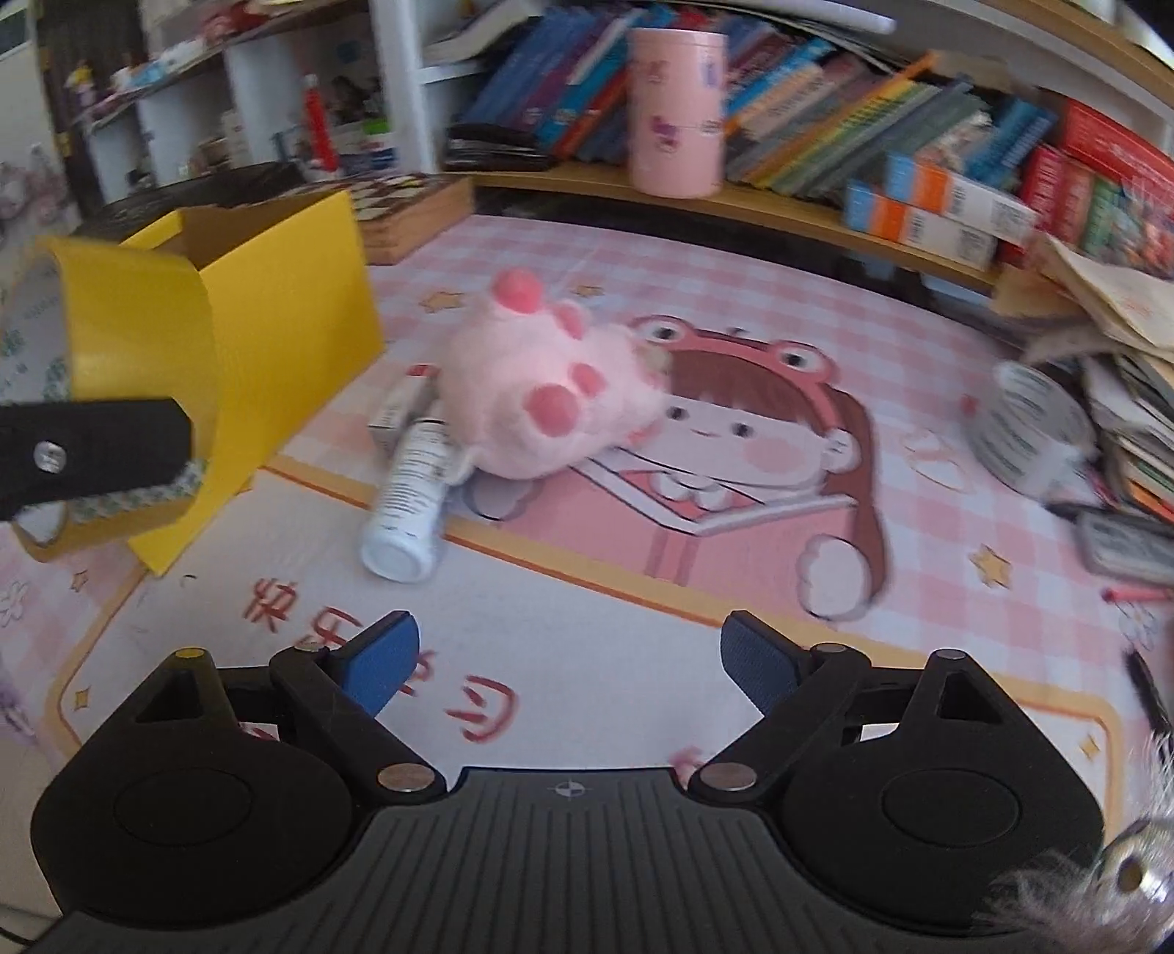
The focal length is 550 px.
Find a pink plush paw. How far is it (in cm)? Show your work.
Location: (549, 388)
Edges: (534, 387), (572, 429)
Span in pixels = √((572 - 534)² + (429 - 387)²) = 57 px
True span ≈ 2.2 cm
Distance from the camera = focal length × true span / span in pixels = 550 × 2.2 / 57 = 21.2 cm
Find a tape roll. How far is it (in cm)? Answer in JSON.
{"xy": [132, 329], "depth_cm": 8.2}
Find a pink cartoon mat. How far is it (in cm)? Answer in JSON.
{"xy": [734, 514], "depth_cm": 24.4}
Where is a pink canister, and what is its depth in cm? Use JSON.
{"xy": [678, 110], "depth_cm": 37.6}
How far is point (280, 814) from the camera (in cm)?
4.6
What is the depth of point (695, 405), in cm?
29.8
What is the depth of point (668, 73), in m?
0.354
